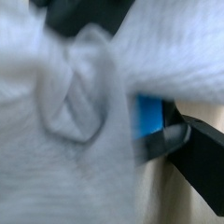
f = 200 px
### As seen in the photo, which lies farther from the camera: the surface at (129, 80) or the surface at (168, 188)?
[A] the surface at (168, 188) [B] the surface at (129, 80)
A

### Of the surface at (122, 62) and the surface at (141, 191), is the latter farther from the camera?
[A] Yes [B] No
A

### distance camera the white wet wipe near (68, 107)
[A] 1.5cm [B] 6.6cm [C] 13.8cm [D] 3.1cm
B

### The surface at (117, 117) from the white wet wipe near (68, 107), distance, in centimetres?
1.6cm

